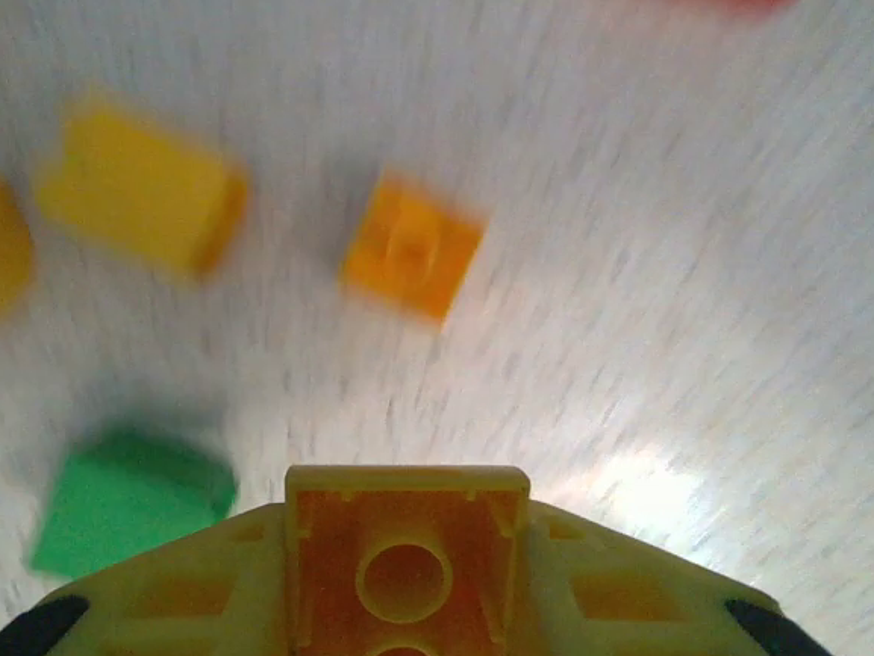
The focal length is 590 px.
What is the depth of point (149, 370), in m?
0.173
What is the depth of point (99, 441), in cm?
15.6
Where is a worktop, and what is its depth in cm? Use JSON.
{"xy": [635, 306], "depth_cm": 18.5}
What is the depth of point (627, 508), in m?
0.190
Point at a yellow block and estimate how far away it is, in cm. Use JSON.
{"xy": [138, 185], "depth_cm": 13.8}
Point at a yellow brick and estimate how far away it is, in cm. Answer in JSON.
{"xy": [406, 556], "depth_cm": 8.0}
